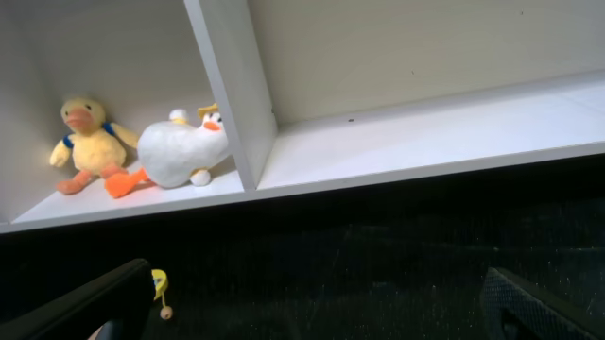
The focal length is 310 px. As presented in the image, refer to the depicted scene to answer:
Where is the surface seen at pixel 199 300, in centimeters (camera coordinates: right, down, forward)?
(-10.6, 13.5, 32.5)

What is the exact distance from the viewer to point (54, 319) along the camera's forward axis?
5.9cm

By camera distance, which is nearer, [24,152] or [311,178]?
[311,178]

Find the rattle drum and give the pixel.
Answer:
(162,282)

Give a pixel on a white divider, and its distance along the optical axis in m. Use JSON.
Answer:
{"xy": [232, 94], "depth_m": 0.295}

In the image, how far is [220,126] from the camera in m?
0.340

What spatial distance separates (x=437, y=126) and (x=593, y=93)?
7.75 inches

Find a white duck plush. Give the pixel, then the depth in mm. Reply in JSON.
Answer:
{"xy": [180, 150], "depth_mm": 339}

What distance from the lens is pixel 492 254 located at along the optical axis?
0.994 ft

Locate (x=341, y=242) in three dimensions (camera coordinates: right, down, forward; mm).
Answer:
(47, 81, 359)

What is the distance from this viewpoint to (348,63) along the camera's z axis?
1.490 ft

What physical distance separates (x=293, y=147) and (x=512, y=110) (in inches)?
10.91

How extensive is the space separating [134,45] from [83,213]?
9.29 inches

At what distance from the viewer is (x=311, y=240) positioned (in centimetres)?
37.2

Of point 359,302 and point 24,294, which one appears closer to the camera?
point 359,302

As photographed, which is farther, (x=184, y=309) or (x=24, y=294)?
(x=24, y=294)

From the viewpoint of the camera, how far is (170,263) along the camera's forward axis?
385 mm

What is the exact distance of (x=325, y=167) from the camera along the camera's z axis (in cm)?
33.7

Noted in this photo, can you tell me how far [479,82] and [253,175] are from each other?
37.1 centimetres

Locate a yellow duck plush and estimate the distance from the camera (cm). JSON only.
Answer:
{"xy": [85, 142], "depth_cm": 42.6}

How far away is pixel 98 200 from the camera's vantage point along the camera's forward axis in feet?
1.251
